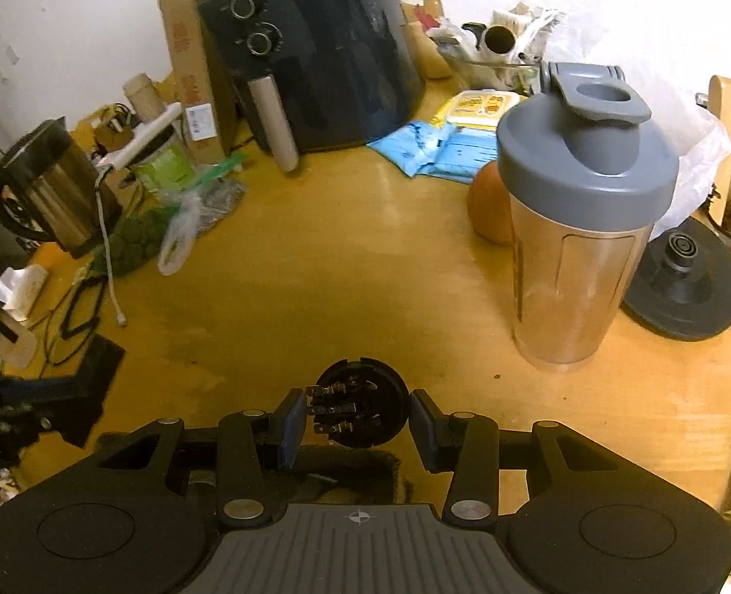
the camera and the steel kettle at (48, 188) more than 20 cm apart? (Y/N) Y.
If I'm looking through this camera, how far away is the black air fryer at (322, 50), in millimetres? About 403 mm.
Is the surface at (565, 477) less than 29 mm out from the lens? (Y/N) N.
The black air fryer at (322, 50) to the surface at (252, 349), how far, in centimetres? About 36.0 cm.
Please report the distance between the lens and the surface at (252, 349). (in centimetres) About 35.0 cm.
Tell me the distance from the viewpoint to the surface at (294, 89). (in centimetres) About 44.7 cm.
